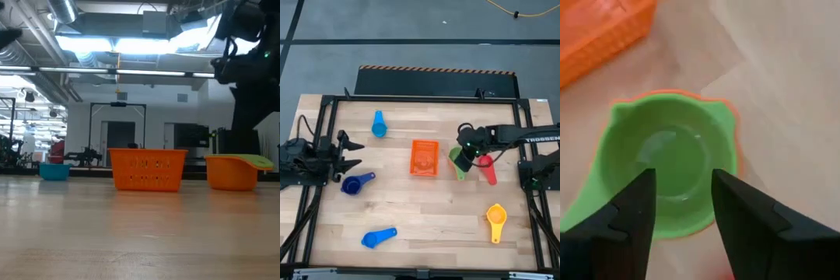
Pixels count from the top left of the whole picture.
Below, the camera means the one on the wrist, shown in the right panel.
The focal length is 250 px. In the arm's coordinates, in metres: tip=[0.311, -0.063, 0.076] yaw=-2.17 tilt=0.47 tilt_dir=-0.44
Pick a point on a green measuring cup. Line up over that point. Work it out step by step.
Green measuring cup: at (671, 167)
Spot straight below the gripper: (686, 176)
Gap right in the image ≈ -0.010 m
Gap up in the image ≈ 0.006 m
Image right, in the arm's axes = (cos(yaw), sin(yaw)) = (cos(-2.17), sin(-2.17)) = (-0.564, -0.826)
Image up, in the arm's axes = (-sin(yaw), cos(yaw)) = (0.826, -0.564)
Move = gap right × image right + gap up × image up = -0.010 × (-0.564, -0.826) + 0.006 × (0.826, -0.564) = (0.011, 0.005) m
Target = tip + move = (0.311, -0.063) + (0.011, 0.005) = (0.322, -0.058) m
Length of the move = √(0.011² + 0.005²) = 0.012 m
Lined up before the move (within 0.02 m)? 0.012 < 0.02, so yes
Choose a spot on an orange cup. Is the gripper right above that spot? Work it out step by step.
Orange cup: at (732, 116)
Spot straight below the gripper: (686, 176)
Gap right in the image ≈ 0.025 m
Gap up in the image ≈ 0.034 m
Image right, in the arm's axes = (cos(yaw), sin(yaw)) = (cos(-2.17), sin(-2.17)) = (-0.564, -0.826)
Image up, in the arm's axes = (-sin(yaw), cos(yaw)) = (0.826, -0.564)
Move = gap right × image right + gap up × image up = 0.025 × (-0.564, -0.826) + 0.034 × (0.826, -0.564) = (0.014, -0.040) m
Target = tip + move = (0.311, -0.063) + (0.014, -0.040) = (0.325, -0.103) m
Length of the move = √(0.014² + (-0.040)²) = 0.042 m
Lined up (within 0.02 m)? 0.042 ≥ 0.02, so no
